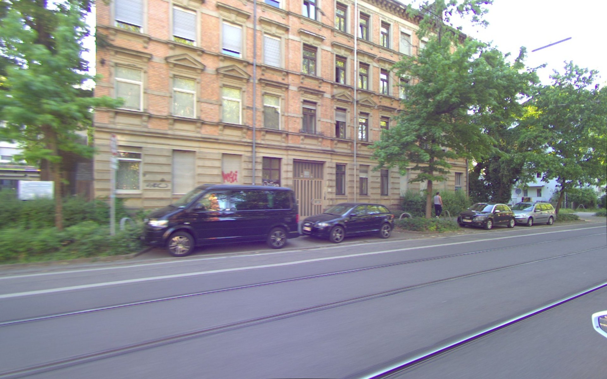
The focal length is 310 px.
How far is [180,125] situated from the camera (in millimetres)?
15002

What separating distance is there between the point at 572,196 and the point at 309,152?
4067 cm

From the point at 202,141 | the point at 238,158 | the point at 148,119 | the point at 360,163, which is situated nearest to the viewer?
the point at 148,119

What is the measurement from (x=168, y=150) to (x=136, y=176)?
1.89 meters

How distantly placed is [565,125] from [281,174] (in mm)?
23505

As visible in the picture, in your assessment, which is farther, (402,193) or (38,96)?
(402,193)

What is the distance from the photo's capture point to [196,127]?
15399mm

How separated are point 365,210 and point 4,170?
107 ft

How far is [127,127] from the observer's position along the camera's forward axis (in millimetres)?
13690

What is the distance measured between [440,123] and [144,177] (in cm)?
1396

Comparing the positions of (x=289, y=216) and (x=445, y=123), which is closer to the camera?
(x=289, y=216)

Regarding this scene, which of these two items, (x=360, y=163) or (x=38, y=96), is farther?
(x=360, y=163)

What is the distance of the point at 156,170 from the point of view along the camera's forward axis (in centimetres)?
1448

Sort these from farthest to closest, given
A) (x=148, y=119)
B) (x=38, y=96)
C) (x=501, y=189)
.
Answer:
(x=501, y=189) > (x=148, y=119) > (x=38, y=96)

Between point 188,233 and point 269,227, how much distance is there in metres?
2.52

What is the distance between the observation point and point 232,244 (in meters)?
10.2

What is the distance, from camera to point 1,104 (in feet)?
24.6

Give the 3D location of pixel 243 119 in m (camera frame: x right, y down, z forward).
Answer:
(-3.37, -3.76, 16.73)

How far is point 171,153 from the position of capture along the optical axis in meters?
15.0

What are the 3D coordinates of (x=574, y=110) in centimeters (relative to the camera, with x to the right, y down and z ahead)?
(1935, -566, 2242)

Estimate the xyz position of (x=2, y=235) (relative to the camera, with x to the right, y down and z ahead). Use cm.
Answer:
(-714, 98, 732)

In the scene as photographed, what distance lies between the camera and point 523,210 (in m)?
19.8

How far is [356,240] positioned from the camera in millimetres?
11775
